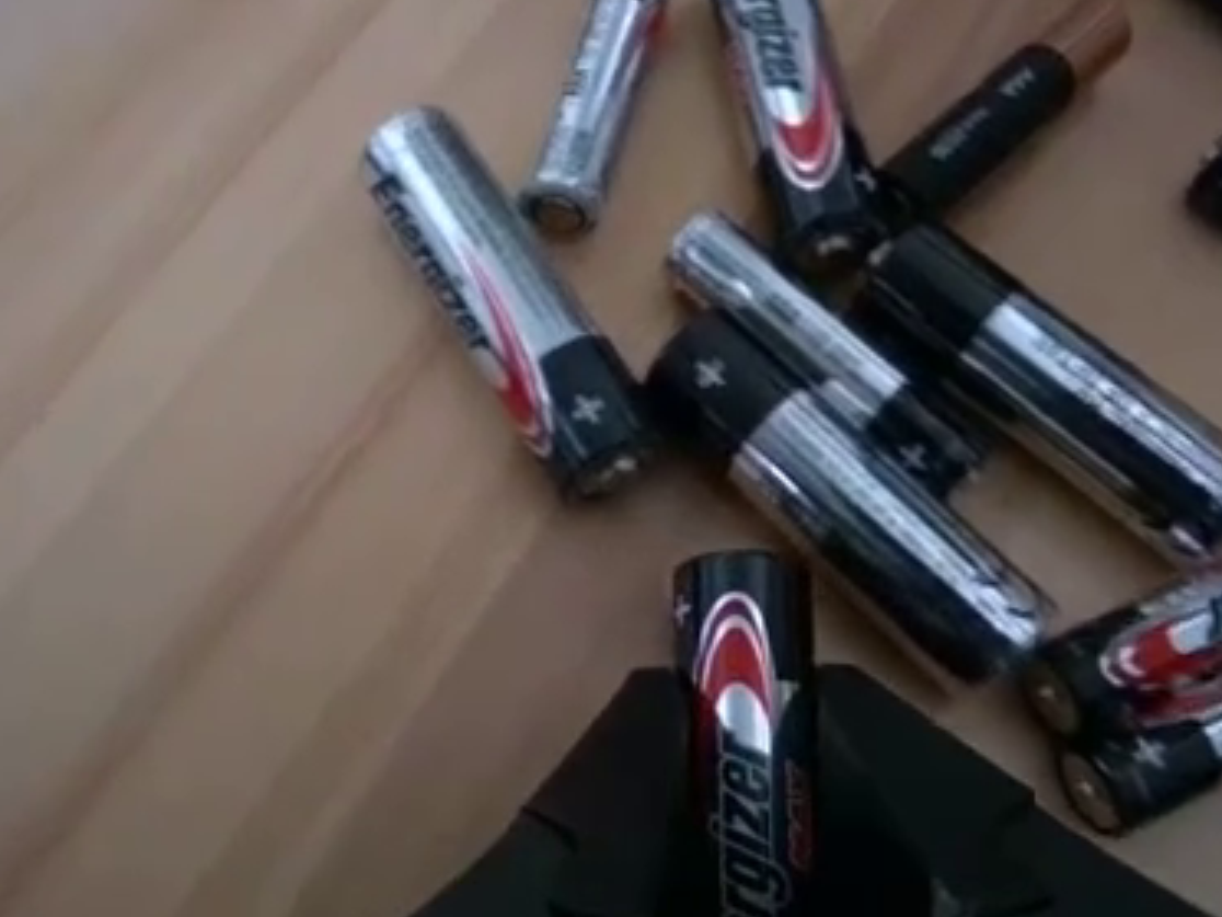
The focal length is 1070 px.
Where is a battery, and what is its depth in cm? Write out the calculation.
Location: (543, 359)
Endpoints: (457, 333), (554, 270)
Size in pixels = sqrt((554 - 457)**2 + (333 - 270)**2) = 116 px
Actual size ~ 1.3 cm
Depth = focal length * actual size / size in pixels = 1070 * 1.3 / 116 = 12.0 cm
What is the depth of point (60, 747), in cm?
10.8
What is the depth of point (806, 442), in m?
0.111
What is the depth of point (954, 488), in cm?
11.6
